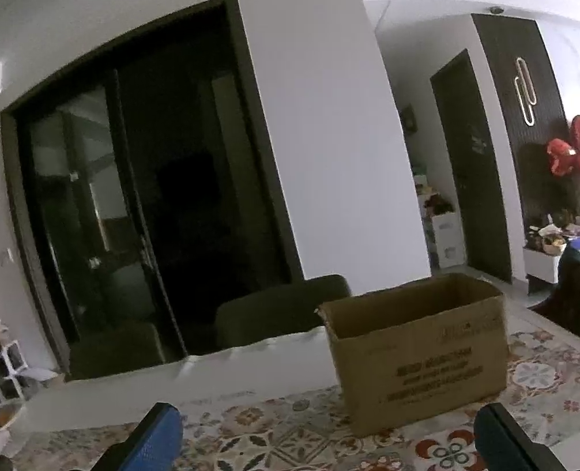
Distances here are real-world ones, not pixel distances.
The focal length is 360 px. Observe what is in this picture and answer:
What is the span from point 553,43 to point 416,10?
127.9 cm

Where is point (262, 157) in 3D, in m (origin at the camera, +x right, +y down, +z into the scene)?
(-0.127, -0.352, 1.559)

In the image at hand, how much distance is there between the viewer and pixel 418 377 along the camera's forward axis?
385 millimetres

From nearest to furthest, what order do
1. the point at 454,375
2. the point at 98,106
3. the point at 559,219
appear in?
the point at 454,375, the point at 98,106, the point at 559,219

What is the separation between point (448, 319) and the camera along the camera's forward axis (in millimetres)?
377

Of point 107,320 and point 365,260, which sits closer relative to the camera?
point 365,260

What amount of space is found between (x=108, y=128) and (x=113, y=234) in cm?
57.1

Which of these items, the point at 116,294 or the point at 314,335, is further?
the point at 116,294

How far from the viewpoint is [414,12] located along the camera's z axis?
220.9 centimetres

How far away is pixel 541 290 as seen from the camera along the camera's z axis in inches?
84.96

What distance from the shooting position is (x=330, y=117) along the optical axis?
1.539 m

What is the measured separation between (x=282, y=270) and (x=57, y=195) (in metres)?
1.375

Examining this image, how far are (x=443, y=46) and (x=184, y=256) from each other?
9.327 ft

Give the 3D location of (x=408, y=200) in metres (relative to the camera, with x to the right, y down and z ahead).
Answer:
(0.538, -0.175, 1.572)

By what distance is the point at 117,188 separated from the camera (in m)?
1.707

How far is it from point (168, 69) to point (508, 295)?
2780mm

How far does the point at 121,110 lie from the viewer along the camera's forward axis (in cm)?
168.2

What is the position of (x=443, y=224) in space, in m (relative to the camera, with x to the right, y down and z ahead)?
(1.605, -0.159, 3.506)

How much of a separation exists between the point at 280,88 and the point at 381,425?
146.8 cm

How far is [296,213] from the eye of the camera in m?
1.578

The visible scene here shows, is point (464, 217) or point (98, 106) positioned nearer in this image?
point (98, 106)

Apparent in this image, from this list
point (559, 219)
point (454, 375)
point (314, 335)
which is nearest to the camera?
point (454, 375)

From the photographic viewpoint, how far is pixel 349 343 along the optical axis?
0.380 metres
